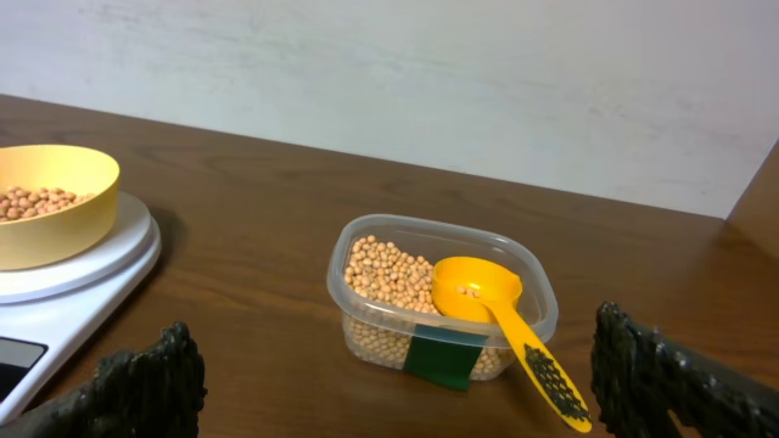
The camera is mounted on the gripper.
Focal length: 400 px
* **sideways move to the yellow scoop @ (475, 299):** right 6 centimeters
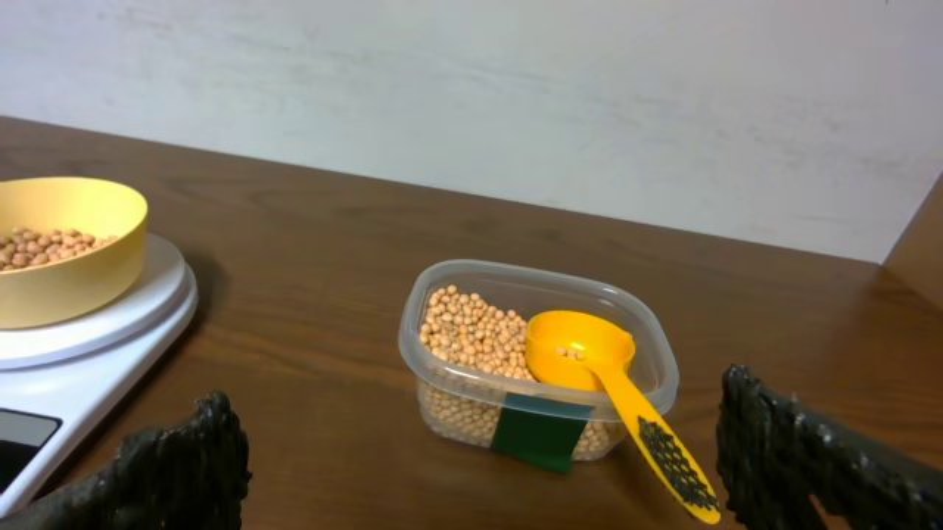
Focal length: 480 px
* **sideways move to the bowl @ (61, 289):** left 22 centimeters
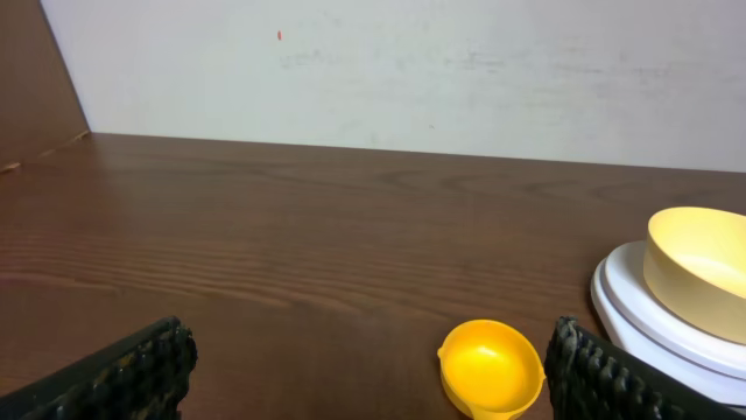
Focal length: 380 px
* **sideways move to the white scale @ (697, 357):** right 22 centimeters
